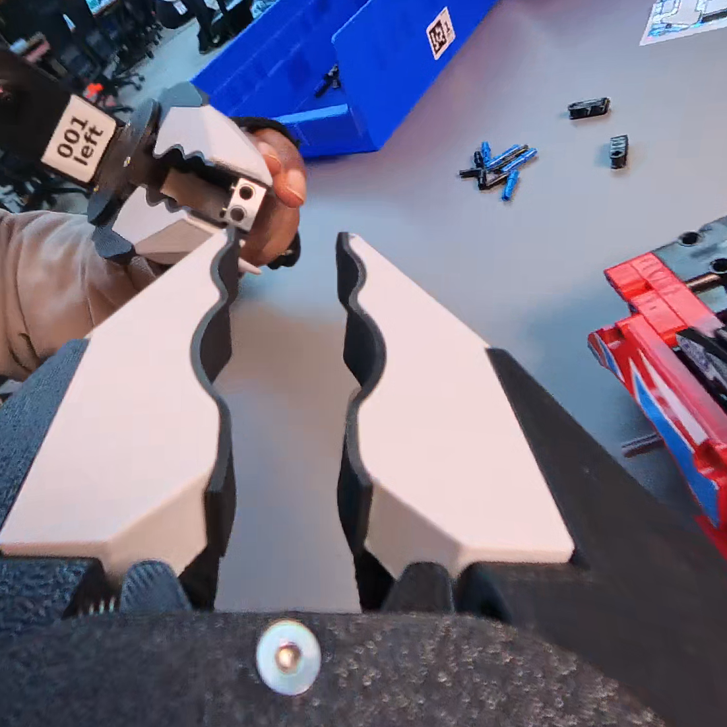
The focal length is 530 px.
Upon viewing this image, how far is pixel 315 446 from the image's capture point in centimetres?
27.6

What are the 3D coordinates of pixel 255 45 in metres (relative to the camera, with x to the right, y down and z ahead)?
(-0.121, -0.349, 0.523)

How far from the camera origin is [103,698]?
1.93 inches

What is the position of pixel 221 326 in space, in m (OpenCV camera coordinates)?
(-0.028, -0.008, 0.098)

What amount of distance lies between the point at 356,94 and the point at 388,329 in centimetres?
35.5

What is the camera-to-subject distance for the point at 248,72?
52.3 centimetres

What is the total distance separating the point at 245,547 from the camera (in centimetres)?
25.9

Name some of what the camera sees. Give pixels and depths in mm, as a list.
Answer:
- grey table [447, 235]: 332 mm

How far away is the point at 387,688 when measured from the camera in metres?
0.053

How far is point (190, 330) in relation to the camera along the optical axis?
0.093 metres

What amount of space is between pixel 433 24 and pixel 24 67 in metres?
0.356

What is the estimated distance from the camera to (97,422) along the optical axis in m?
0.076

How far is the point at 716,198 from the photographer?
0.870 ft
